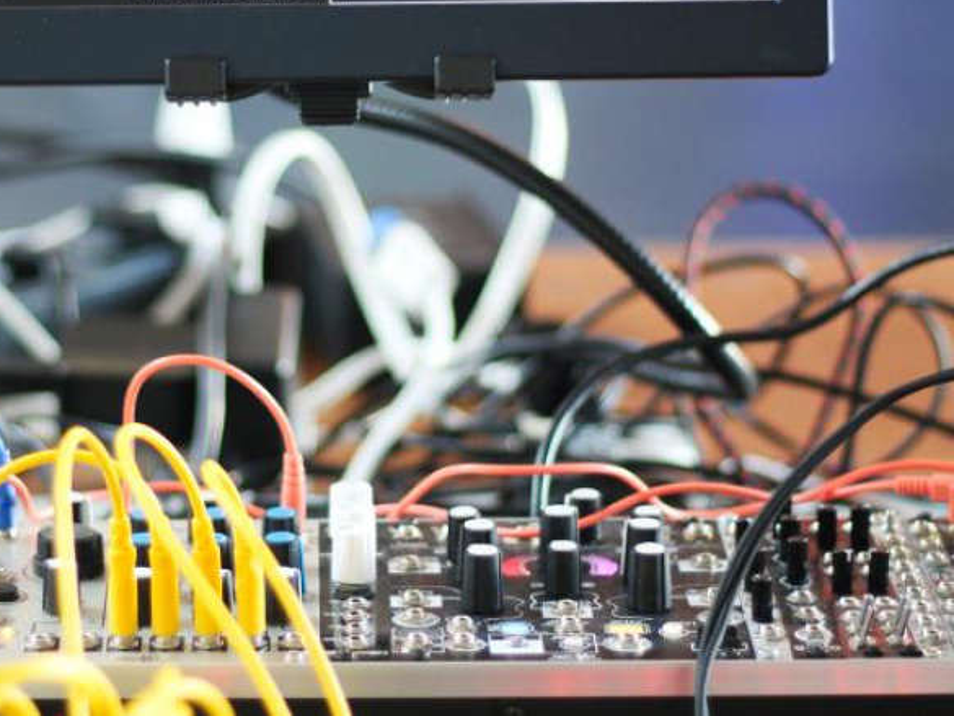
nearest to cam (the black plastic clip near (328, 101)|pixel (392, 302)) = the black plastic clip near (328, 101)
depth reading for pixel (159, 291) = 1131 millimeters
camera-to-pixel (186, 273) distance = 1128 millimeters
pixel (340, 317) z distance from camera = 1132 millimeters
